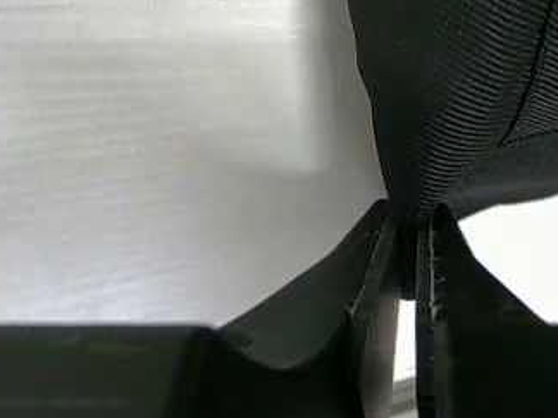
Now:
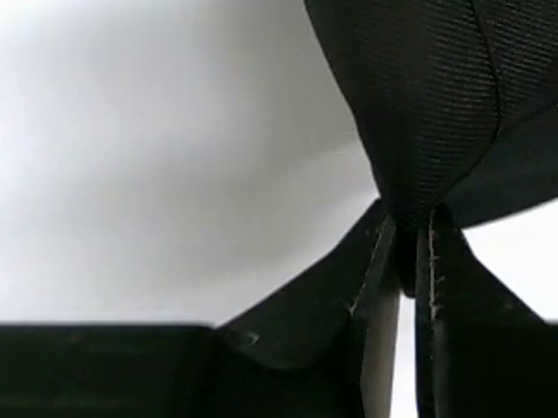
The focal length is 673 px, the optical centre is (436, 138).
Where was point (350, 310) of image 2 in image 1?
on the gripper
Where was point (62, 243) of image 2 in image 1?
out of view
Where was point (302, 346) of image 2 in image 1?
on the gripper
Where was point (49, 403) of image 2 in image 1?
on the gripper
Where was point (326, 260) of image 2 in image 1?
on the gripper
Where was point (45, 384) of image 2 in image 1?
on the gripper
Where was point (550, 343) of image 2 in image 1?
on the gripper
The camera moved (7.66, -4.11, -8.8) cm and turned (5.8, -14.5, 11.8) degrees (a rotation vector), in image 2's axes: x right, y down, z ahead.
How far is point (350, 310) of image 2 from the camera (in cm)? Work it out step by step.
Match in image 1: it moves with the camera, so can't triangulate
Depth ~ 8.5 cm
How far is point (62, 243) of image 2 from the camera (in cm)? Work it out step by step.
Match in image 1: out of view, so can't triangulate
Depth ~ 19.3 cm
